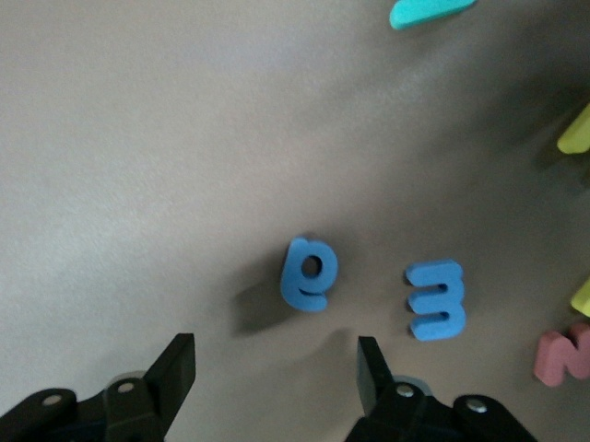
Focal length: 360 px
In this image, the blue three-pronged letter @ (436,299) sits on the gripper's right.
